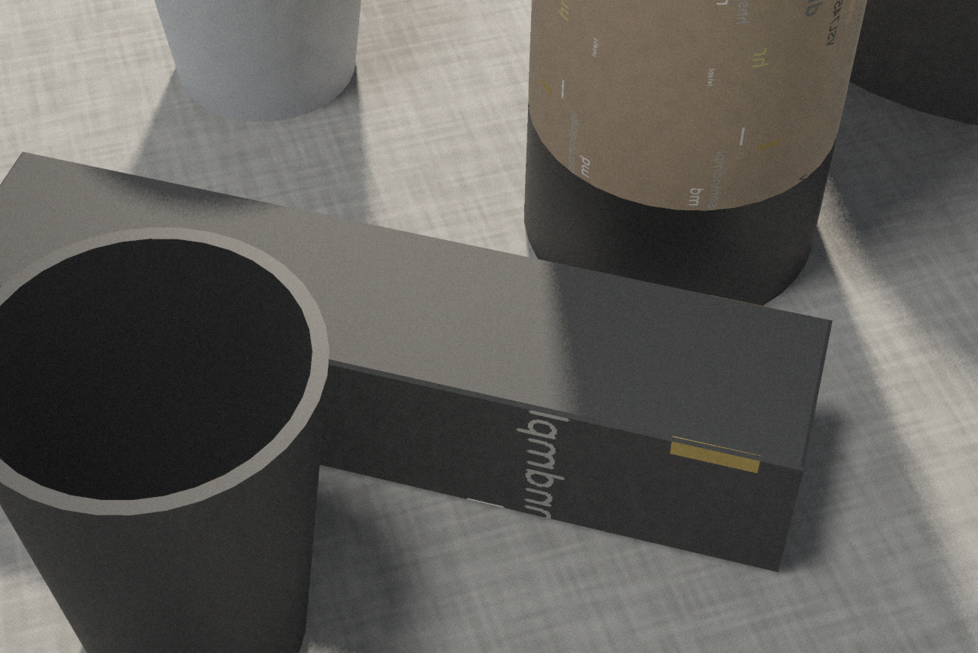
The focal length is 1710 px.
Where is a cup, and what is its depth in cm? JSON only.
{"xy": [163, 414], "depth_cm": 35.0}
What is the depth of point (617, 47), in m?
0.364
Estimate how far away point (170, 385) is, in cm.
34.5
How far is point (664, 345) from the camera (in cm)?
36.7
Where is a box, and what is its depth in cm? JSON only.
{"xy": [505, 365], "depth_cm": 36.3}
